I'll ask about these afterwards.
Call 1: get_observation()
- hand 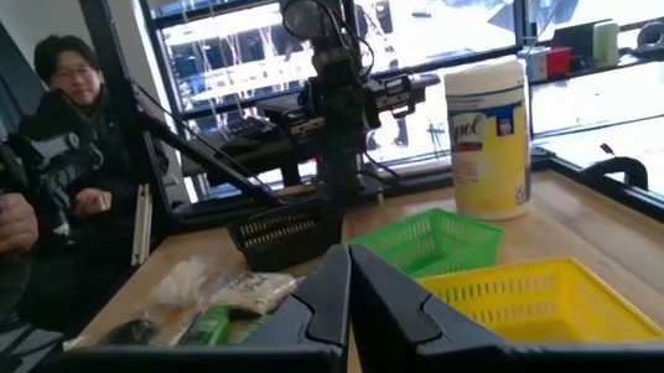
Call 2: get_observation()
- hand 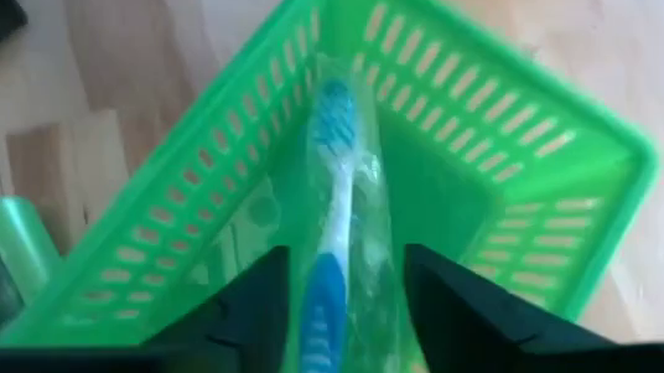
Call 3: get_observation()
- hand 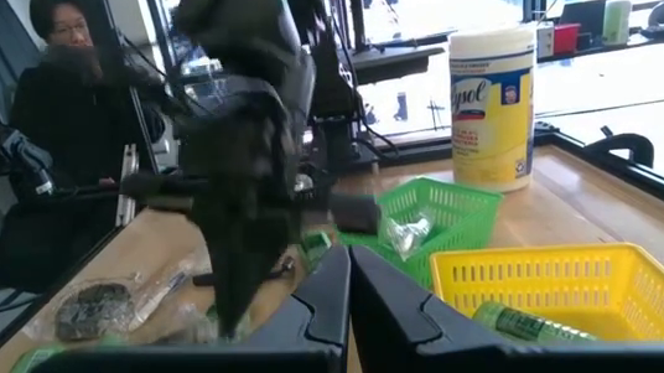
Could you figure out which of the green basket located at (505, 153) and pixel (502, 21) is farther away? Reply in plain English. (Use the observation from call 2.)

Farther: pixel (502, 21)

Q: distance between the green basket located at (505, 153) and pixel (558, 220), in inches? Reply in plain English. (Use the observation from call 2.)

Just about 1.2 in.

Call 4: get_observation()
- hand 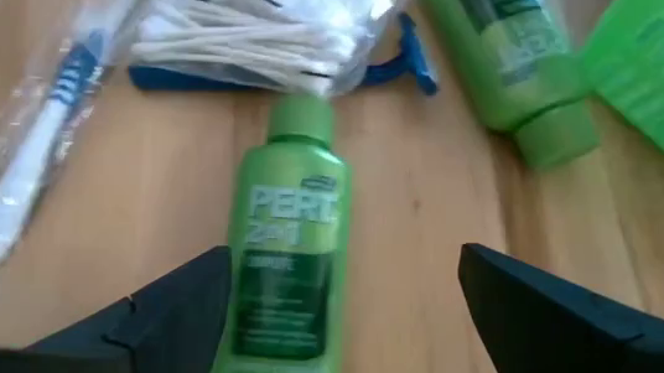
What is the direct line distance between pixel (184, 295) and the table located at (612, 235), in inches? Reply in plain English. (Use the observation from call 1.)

20.7 in or so.

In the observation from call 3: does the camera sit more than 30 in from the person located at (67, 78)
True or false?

True.

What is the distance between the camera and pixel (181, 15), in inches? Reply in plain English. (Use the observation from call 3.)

9.1 in or so.

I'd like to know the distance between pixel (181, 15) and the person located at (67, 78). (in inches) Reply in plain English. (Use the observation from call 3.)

It comes to 56.7 in.

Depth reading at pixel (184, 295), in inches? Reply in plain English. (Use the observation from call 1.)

19.4 in or so.

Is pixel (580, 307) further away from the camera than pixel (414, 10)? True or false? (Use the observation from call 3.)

False.

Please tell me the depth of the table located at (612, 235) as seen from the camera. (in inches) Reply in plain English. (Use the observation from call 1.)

The camera is 19.3 in from the table located at (612, 235).

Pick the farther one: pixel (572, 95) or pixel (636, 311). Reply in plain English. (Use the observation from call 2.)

Pixel (636, 311) lies farther out.

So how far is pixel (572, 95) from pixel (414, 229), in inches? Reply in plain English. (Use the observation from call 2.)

roughly 2.8 in

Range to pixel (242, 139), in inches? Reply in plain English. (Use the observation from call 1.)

I'd say 43.5 in.

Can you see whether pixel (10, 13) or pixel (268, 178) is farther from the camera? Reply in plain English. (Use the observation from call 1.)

That's pixel (10, 13).

